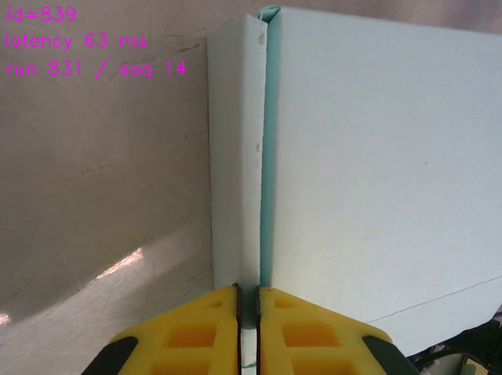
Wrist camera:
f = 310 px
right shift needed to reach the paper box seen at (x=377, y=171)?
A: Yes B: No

A

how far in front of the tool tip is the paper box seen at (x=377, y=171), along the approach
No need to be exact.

3 cm

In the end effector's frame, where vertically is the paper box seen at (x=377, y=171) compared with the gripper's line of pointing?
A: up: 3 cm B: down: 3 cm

A

